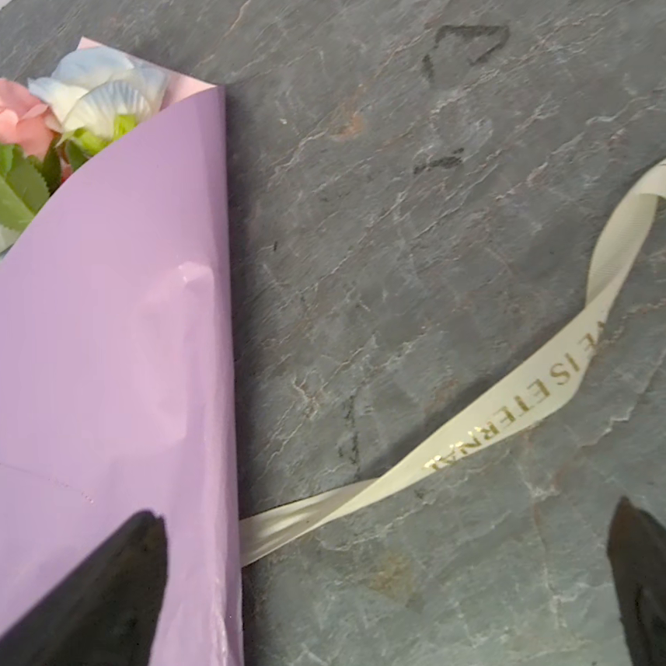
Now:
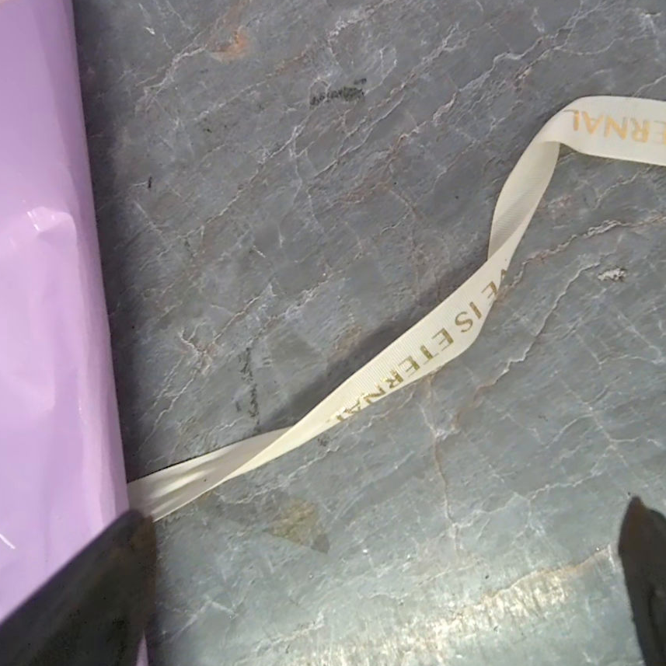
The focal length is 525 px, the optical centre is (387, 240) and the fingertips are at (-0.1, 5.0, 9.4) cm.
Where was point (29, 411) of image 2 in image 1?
[165, 439]
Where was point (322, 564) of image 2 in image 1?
[417, 625]
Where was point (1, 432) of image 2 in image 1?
[143, 456]
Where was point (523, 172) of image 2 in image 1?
[618, 226]
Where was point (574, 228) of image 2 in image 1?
out of view
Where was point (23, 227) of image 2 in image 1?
[174, 278]
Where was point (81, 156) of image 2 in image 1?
[222, 222]
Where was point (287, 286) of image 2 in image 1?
[389, 338]
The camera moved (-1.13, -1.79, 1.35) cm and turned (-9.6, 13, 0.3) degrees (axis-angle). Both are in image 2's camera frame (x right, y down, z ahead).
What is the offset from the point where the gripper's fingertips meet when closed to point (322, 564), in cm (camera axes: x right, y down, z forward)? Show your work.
In image 1: (417, 625)
Lens distortion: small
Without the rotation = (417, 625) rotated by (9.6, -13, -0.3) degrees = (301, 507)
Shift in y = 507 - 564 = -57 px
Pixels from centre = 507 - 240 = 267 px
Depth = (focal length · move down - pixels from centre · move ahead) / shift = (525 · (-1.79) - 267 · 1.35) / (-57) = (-939.75 - 360.45) / (-57) = -1300.2 / (-57) = 22.8 cm
Right of the camera ≈ -2.8 cm
Down from the camera ≈ 13.2 cm
Offset = (right, down, depth) - fingertips = (-2.8, 13.2, 22.8) - (-0.1, 5.0, 9.4) = (-2.7, 8.2, 13.4) cm
Between the fingers? no
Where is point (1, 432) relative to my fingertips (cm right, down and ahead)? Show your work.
In image 1: (143, 456)
Lens distortion: small
Without the rotation = (143, 456) rotated by (9.6, -13, -0.3) degrees = (-1, 383)
Shift in y = 383 - 432 = -49 px
Pixels from centre = 383 - 240 = 143 px
Depth = (focal length · move down - pixels from centre · move ahead) / shift = (525 · (-1.79) - 143 · 1.35) / (-49) = (-939.75 - 193.05) / (-49) = -1132.8 / (-49) = 23.1 cm
Right of the camera ≈ -17.1 cm
Down from the camera ≈ 7.9 cm
Offset = (right, down, depth) - fingertips = (-17.1, 7.9, 23.1) - (-0.1, 5.0, 9.4) = (-17.0, 2.9, 13.7) cm
Between the fingers? no
